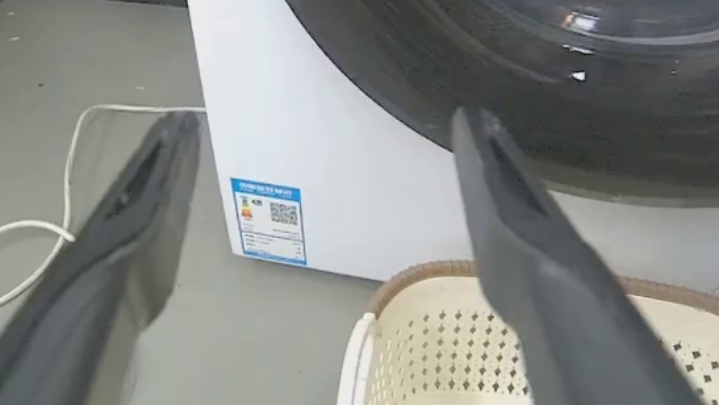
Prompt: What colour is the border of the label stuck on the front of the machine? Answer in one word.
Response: Blue

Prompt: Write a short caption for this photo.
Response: Gripper above a basket by a washing machine

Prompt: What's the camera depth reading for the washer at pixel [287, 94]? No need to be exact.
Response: 52 cm

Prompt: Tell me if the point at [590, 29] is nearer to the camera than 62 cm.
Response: yes

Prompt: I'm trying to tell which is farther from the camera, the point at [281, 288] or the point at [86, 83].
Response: the point at [86, 83]

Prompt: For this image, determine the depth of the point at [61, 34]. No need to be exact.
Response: 109 cm

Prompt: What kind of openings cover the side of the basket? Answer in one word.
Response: Holes

